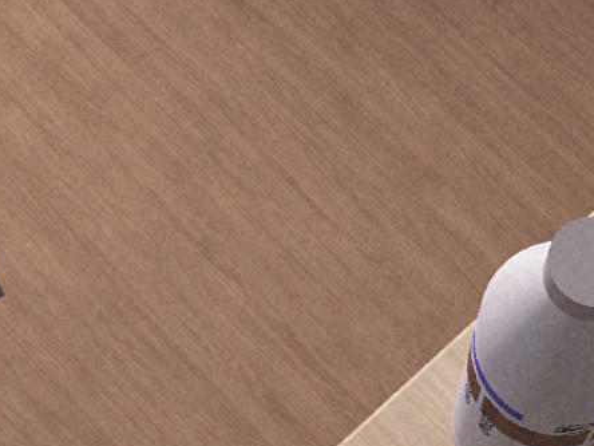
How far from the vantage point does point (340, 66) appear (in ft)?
5.143

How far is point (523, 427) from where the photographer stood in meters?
0.553

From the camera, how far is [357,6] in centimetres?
159.4

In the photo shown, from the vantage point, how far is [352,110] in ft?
5.080

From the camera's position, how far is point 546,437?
0.555 metres

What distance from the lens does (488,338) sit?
528mm

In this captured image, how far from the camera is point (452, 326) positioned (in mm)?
1460

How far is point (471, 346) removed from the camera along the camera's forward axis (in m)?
0.566
